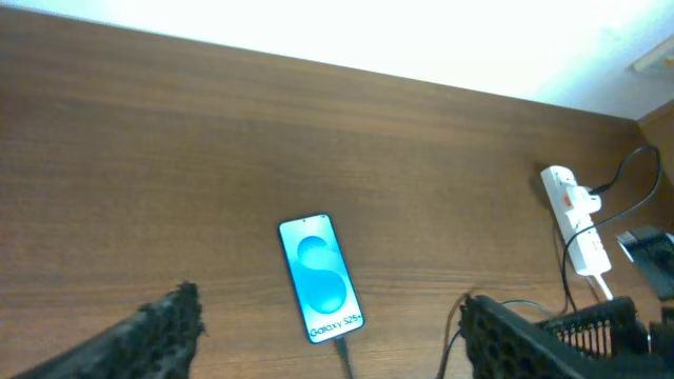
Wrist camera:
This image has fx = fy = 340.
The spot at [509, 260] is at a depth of 55.9cm.
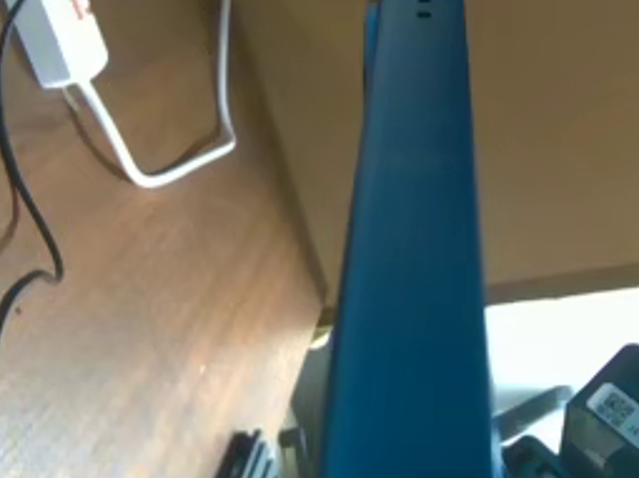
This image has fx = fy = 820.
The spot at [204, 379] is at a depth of 70.2cm.
